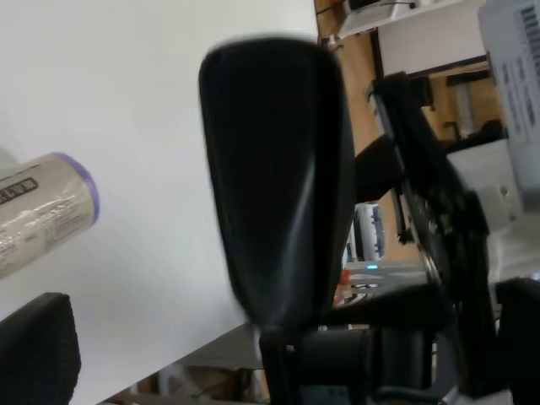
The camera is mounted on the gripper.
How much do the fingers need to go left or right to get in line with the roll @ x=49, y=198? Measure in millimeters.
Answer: 145 millimeters to the left
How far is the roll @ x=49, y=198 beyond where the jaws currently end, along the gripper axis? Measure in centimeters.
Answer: 21.1 centimeters
